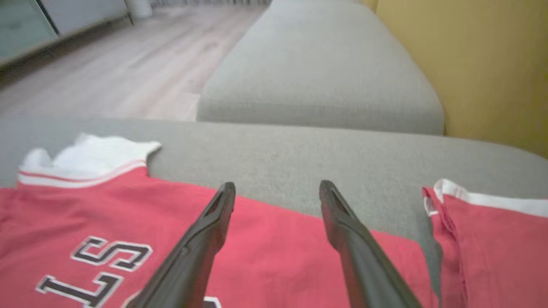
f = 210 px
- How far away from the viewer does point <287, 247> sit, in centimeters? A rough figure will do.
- 16 centimeters
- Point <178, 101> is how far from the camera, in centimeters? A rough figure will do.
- 111 centimeters
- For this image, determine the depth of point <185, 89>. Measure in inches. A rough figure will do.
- 47 inches
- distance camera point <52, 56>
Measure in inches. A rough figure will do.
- 66 inches
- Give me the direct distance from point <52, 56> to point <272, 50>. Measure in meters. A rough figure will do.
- 2.29 meters
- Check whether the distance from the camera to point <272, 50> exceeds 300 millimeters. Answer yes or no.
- yes
